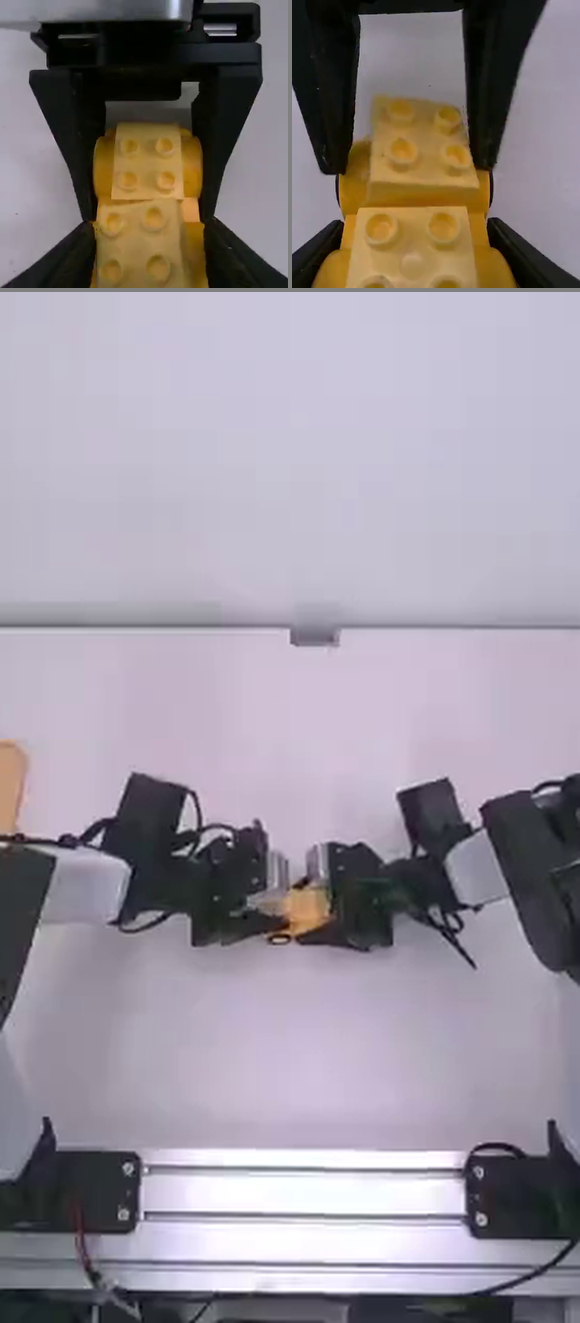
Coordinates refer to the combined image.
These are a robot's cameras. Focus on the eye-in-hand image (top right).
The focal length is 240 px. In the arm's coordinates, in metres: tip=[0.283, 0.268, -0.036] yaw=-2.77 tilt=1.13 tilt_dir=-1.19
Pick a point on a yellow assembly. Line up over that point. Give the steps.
Yellow assembly: pixel (412, 261)
Where the gripper would land: (417, 232)
Error right in the image ≈ -0.001 m
Error up in the image ≈ -0.018 m
Image right, in the arm's axes = (cos(yaw), sin(yaw)) = (cos(-2.77), sin(-2.77)) = (-0.932, -0.363)
Image up, in the arm's axes = (-sin(yaw), cos(yaw)) = (0.363, -0.932)
Move = error right × image right + error up × image up = -0.001 × (-0.932, -0.363) + (-0.018) × (0.363, -0.932) = (-0.006, 0.017) m
New position = tip + move = (0.283, 0.268) + (-0.006, 0.017) = (0.277, 0.285) m
Distance to move = √((-0.006)² + 0.017²) = 0.018 m
Lined up before moving (within 0.02 m)? 0.018 < 0.02, so yes
